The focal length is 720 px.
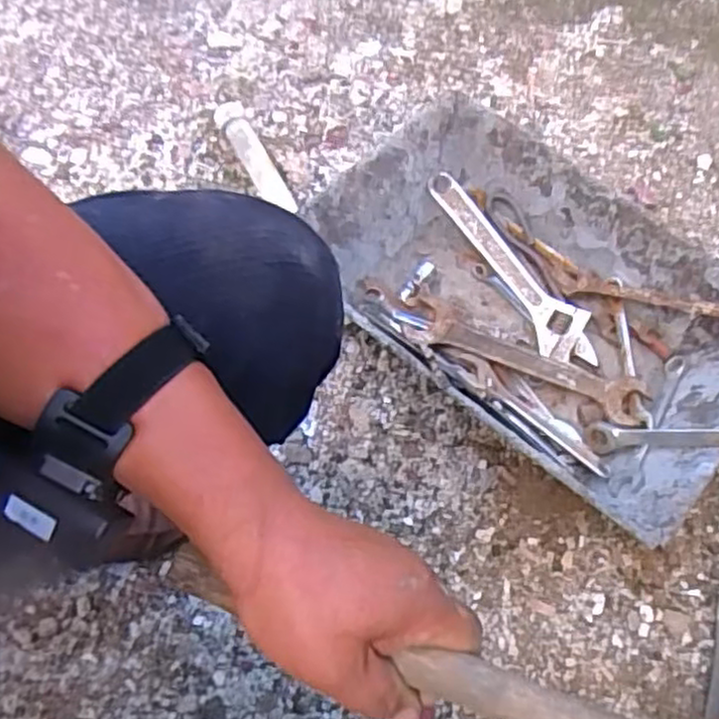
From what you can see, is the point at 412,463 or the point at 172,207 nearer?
the point at 172,207

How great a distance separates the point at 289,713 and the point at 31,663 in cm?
22.8

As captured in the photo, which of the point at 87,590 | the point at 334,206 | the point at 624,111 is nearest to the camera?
the point at 87,590

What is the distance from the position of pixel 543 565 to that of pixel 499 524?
0.060 m

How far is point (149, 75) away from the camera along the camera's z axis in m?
1.020

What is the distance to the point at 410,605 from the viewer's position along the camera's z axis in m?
0.321

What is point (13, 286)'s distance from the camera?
1.037 feet

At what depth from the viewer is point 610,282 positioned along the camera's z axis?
779 mm

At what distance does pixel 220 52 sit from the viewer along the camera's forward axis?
1.036 meters

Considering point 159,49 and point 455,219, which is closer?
point 455,219

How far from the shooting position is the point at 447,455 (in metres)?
0.751

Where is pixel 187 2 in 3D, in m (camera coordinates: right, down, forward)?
(-0.241, -0.516, 1.082)

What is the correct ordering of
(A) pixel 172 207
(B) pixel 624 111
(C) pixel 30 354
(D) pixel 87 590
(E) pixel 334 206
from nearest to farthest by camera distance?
(C) pixel 30 354, (A) pixel 172 207, (D) pixel 87 590, (E) pixel 334 206, (B) pixel 624 111

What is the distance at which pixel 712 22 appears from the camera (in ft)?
3.332

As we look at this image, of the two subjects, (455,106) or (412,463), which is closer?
(412,463)

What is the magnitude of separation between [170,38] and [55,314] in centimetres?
85.5

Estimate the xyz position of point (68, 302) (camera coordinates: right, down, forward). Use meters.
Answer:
(-0.121, -0.024, 0.323)

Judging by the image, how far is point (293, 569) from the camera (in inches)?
12.57

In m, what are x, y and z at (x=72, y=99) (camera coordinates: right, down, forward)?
(-0.367, -0.340, 0.999)

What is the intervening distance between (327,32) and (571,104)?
36.2cm

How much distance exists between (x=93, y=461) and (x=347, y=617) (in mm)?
131

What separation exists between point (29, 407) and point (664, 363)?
0.656 meters

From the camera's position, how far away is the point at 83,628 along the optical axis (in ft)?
2.237
